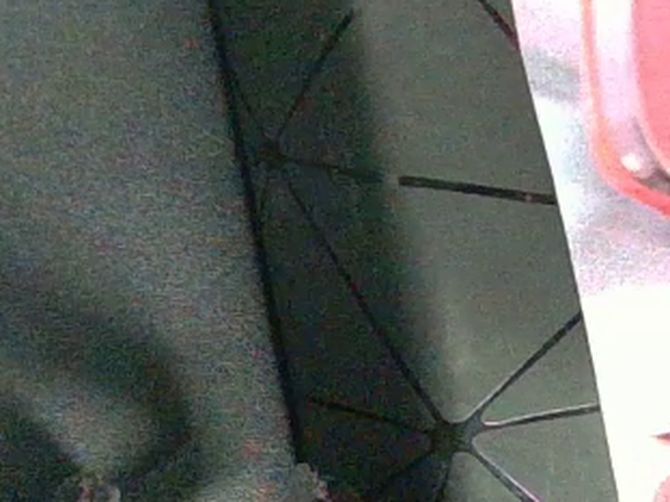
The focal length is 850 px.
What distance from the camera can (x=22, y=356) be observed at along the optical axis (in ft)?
0.30

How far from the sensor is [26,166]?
0.09m

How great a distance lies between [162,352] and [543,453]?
45mm

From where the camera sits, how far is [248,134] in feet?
0.35

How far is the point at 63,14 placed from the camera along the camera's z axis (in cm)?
9.5

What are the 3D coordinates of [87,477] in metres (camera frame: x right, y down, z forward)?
(-0.026, 0.024, 0.087)

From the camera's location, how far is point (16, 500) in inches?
3.57

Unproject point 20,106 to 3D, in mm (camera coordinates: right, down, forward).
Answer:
(-36, -16, 92)

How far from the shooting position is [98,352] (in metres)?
0.10

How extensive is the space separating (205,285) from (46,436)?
2.7 cm

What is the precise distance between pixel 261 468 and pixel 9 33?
0.204ft

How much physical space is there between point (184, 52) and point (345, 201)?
2.9 cm

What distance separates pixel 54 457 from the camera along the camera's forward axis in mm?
94

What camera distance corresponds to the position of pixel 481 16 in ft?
0.31

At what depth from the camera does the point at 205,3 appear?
10.6cm

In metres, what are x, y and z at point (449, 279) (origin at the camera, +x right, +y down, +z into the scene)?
(0.012, 0.003, 0.093)
